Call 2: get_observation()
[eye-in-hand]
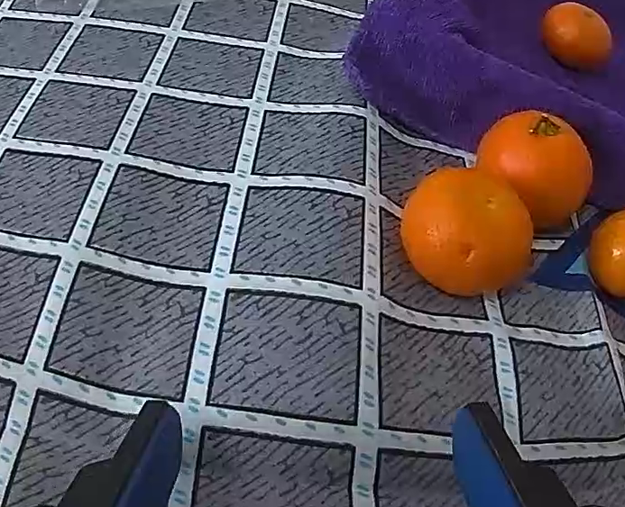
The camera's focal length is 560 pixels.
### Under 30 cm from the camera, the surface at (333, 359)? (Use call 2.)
yep

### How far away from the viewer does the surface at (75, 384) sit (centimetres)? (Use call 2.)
12.4

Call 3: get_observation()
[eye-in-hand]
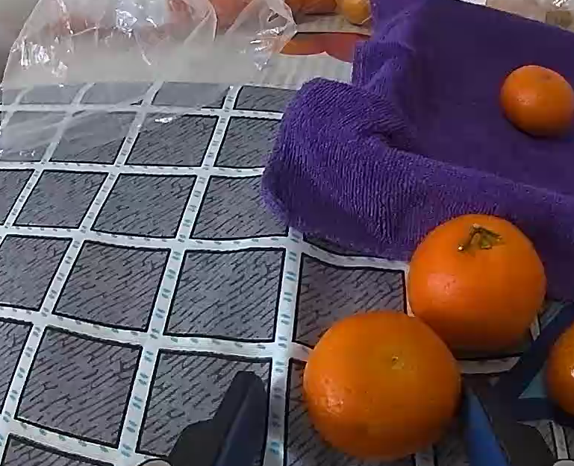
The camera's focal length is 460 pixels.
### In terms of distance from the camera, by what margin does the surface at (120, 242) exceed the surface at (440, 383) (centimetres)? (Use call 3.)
6.7

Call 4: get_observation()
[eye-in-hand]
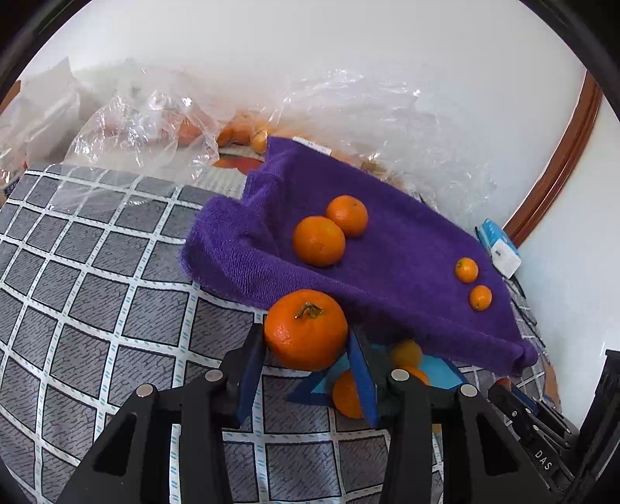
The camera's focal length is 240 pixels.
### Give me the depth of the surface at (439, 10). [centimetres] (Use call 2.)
18.8

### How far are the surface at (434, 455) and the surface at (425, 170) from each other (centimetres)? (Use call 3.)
8.4

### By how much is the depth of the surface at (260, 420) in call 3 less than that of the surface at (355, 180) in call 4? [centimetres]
17.1

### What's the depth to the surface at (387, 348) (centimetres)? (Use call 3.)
10.2

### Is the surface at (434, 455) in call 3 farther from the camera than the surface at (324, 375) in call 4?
nope

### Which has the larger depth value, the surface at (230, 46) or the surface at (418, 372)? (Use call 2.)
surface at (230, 46)

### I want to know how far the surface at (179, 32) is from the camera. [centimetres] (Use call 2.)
21.7

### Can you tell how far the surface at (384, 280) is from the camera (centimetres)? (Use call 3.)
15.0

